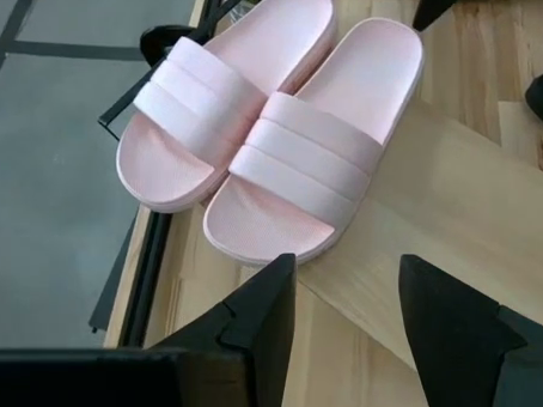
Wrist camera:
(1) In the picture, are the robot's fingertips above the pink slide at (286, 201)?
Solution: Nope.
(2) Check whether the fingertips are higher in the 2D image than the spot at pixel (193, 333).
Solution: Yep.
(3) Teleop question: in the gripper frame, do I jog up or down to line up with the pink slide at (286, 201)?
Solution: Down.
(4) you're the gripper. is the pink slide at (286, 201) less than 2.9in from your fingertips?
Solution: Nope.
